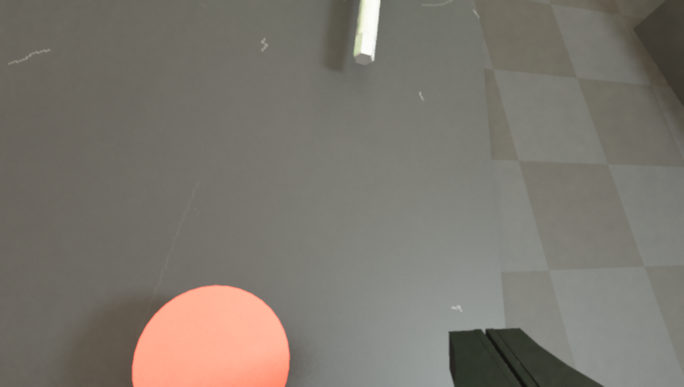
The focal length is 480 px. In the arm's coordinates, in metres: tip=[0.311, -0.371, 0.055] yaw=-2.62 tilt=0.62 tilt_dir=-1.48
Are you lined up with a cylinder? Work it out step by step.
Cylinder: at (212, 343)
Where the gripper would land if it went straight down: (396, 365)
Error right in the image ≈ -0.058 m
Error up in the image ≈ 0.005 m
Image right, in the arm's axes = (cos(yaw), sin(yaw)) = (cos(-2.62), sin(-2.62)) = (-0.867, -0.498)
Image up, in the arm's axes = (-sin(yaw), cos(yaw)) = (0.498, -0.867)
Move = error right · image right + error up · image up = -0.058 · (-0.867, -0.498) + 0.005 · (0.498, -0.867) = (0.053, 0.025) m
New position = tip + move = (0.311, -0.371) + (0.053, 0.025) = (0.364, -0.346) m
Length of the move = √(0.053² + 0.025²) = 0.059 m
Lined up (within 0.02 m)? 0.059 ≥ 0.02, so no
